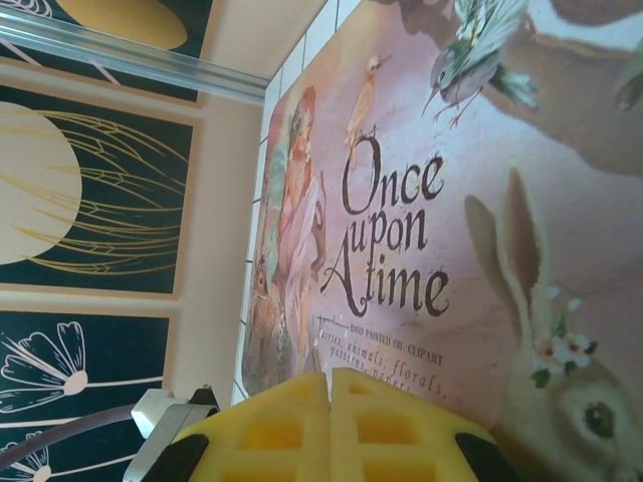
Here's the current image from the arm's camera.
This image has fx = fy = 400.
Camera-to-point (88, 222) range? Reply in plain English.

About 65.8 centimeters.

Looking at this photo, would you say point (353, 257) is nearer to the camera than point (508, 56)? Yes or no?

no

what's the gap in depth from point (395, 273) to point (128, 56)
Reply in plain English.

54.8 centimeters behind.

